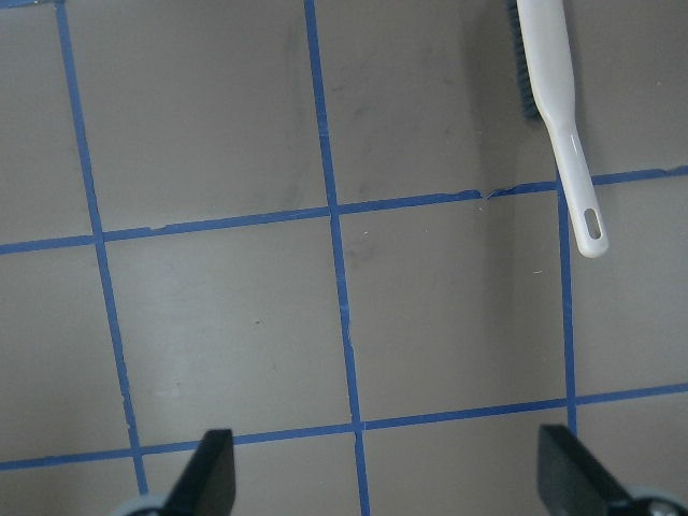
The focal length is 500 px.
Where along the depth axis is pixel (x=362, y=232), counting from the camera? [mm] About 519 millimetres from the camera.
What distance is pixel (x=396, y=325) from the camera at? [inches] It's roughly 21.0 inches from the lens.
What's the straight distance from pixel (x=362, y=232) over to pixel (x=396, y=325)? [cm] They're about 10.6 centimetres apart.
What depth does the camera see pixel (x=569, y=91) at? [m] That's 0.453 metres.
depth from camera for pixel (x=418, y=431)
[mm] The depth is 550 millimetres.
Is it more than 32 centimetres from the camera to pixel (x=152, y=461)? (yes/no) Yes
